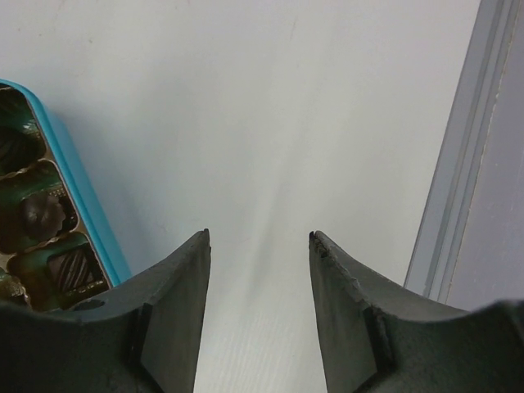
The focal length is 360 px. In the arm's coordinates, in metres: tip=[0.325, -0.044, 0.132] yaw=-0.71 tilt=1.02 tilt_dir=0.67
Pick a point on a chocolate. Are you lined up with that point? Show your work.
Chocolate: at (41, 210)
Where the gripper would land if it went straight down: (213, 235)
Gap right in the picture ≈ -0.107 m
Gap up in the picture ≈ 0.015 m
Picture right, in the arm's axes = (cos(yaw), sin(yaw)) = (cos(-0.71), sin(-0.71)) = (0.758, -0.652)
Picture up, in the arm's axes = (-sin(yaw), cos(yaw)) = (0.652, 0.758)
Move = gap right · picture right + gap up · picture up = -0.107 · (0.758, -0.652) + 0.015 · (0.652, 0.758) = (-0.071, 0.081) m
Target = tip + move = (0.325, -0.044) + (-0.071, 0.081) = (0.254, 0.037) m
Length of the move = √((-0.071)² + 0.081²) = 0.108 m
Lined up (within 0.02 m)? 0.108 ≥ 0.02, so no
